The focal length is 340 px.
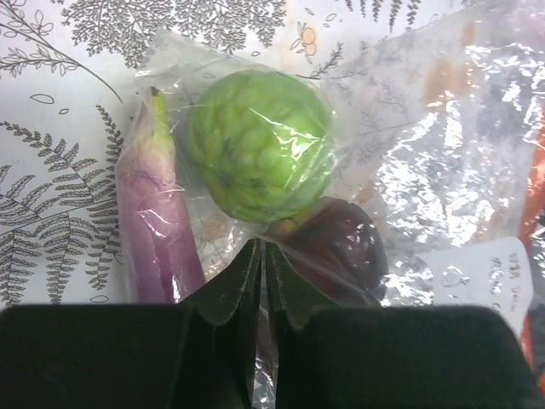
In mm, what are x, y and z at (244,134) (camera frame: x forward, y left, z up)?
(142, 9, 31)

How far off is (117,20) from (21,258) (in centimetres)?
12.4

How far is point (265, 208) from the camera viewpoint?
154 millimetres

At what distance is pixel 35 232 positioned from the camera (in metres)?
0.163

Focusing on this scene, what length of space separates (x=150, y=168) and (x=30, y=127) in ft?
0.199

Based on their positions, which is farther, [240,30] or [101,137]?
[240,30]

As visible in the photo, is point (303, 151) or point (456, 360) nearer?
point (456, 360)

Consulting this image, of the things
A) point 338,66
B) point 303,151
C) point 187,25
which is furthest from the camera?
point 338,66

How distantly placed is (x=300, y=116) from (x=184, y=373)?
125 millimetres

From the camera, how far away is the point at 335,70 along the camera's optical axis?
0.230 m

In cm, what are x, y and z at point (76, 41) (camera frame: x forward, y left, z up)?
(15.0, 8.6, 7.6)

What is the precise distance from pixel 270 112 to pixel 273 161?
21 mm

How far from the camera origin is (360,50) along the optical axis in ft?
0.780

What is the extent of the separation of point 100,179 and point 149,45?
0.237 feet

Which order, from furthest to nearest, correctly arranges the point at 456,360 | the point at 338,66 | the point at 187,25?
1. the point at 338,66
2. the point at 187,25
3. the point at 456,360

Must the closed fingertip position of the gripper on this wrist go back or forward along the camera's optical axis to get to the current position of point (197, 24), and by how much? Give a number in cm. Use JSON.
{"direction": "forward", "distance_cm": 2.6}

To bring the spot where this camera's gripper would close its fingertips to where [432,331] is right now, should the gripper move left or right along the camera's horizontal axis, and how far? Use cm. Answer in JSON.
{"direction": "right", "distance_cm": 1.8}

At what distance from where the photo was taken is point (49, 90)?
15.0 cm

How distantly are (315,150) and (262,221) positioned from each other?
4.3 cm

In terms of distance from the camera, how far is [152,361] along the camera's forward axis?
3.2cm

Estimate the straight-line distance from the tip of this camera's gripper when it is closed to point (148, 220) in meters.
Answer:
0.053

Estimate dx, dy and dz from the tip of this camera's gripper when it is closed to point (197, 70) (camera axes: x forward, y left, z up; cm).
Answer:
(3.2, 3.6, 9.3)

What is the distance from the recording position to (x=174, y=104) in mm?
180

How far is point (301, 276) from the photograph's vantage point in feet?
0.326

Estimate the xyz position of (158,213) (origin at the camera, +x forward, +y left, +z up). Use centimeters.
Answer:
(15.1, 4.8, -0.3)

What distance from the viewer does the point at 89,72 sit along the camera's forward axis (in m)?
0.156

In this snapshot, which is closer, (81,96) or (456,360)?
(456,360)
